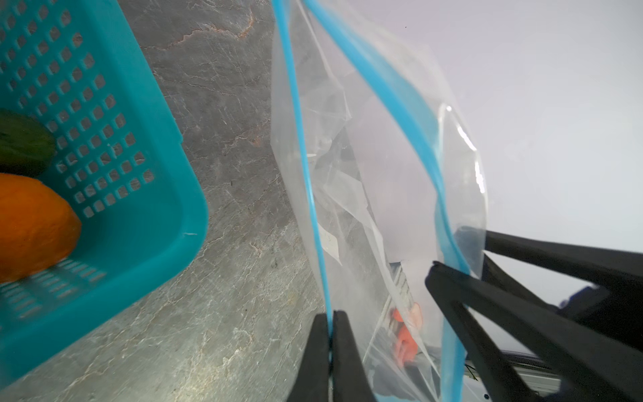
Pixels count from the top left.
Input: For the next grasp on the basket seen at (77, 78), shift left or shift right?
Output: Left.
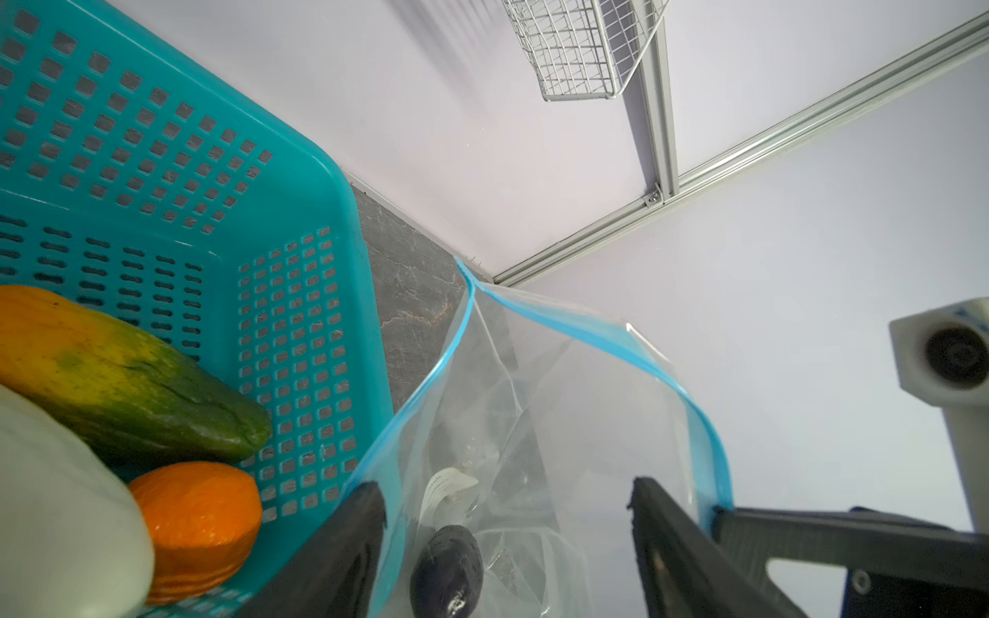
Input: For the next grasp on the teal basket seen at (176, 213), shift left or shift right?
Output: Left.
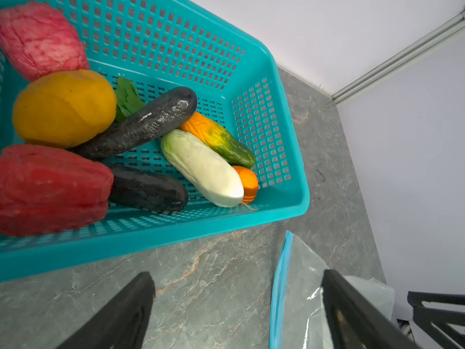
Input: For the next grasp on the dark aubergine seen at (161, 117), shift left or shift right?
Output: Left.
